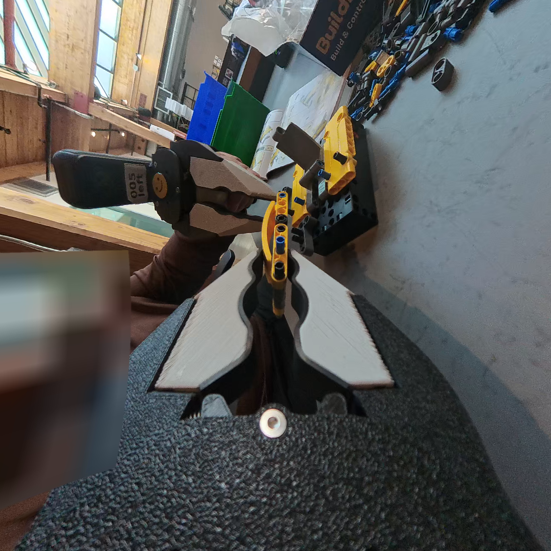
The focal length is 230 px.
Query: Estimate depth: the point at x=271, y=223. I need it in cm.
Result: ~15.2cm
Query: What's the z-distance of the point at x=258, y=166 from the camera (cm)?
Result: ~42.8cm
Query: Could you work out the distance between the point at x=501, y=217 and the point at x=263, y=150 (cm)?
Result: ~40.6cm
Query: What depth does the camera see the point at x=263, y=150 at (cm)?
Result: ~42.7cm
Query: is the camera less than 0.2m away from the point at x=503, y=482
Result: yes
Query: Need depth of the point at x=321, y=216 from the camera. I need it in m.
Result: ~0.180m
